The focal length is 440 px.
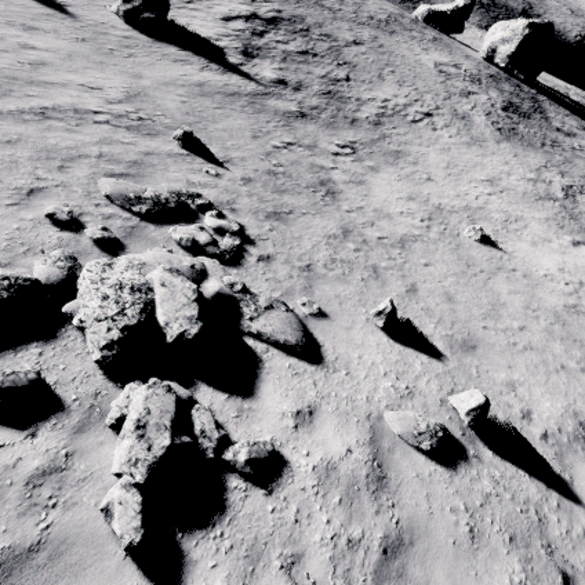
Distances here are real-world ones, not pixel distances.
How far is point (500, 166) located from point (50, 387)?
25585 mm

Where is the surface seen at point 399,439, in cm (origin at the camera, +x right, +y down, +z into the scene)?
(167, 223, 735)

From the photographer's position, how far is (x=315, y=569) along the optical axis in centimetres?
538

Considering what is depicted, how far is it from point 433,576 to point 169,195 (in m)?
8.57

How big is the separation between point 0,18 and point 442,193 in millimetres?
19612

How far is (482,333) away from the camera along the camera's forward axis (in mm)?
11335

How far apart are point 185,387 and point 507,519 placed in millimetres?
5098

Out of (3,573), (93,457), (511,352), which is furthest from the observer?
(511,352)

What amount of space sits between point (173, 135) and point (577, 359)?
13.1 meters

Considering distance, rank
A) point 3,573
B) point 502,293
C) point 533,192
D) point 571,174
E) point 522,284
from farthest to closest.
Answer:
point 571,174 > point 533,192 > point 522,284 > point 502,293 > point 3,573

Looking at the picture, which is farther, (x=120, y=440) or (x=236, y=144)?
(x=236, y=144)

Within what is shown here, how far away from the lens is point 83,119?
12.2 metres

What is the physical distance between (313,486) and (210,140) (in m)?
11.9

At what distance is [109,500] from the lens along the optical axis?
15.9 ft

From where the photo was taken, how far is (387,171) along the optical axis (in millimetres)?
18826

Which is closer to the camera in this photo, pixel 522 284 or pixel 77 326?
pixel 77 326

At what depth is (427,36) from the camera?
42993mm

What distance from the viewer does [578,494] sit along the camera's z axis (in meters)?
8.23

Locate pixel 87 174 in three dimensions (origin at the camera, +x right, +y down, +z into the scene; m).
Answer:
(-4.83, -2.82, 9.99)

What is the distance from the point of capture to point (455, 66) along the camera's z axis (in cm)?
3836

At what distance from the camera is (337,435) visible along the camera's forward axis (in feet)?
22.7

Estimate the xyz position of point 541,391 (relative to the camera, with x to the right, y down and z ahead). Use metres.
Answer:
(5.50, 2.08, 10.30)
